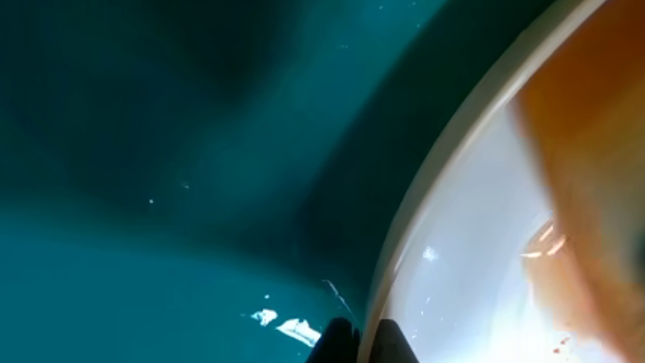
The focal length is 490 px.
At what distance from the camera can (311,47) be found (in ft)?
0.252

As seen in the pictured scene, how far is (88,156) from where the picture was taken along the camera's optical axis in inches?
3.24

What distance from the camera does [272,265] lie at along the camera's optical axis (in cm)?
10.1

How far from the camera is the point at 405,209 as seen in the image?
9.6 cm

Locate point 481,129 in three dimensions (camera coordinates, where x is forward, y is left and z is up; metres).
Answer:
(0.087, -0.029, 0.010)

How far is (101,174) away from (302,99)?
36 millimetres

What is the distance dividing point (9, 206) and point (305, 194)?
1.94 inches

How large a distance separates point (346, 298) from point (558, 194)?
1.97 inches

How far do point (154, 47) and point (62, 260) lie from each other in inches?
1.78

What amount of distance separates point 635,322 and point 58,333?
0.130m

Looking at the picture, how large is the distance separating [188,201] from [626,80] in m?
0.084

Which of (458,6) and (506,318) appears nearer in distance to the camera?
(458,6)

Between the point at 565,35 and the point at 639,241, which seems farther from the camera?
the point at 639,241

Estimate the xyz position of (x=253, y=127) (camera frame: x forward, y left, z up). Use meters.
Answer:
(0.083, 0.011, 0.009)

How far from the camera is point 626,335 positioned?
11.6 cm

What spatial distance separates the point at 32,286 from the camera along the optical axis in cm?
9.6

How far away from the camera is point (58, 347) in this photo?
0.346 feet

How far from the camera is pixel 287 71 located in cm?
7.9

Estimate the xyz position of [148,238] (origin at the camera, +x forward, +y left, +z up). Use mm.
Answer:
(93, 32, -10)

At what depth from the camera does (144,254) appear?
0.312 feet
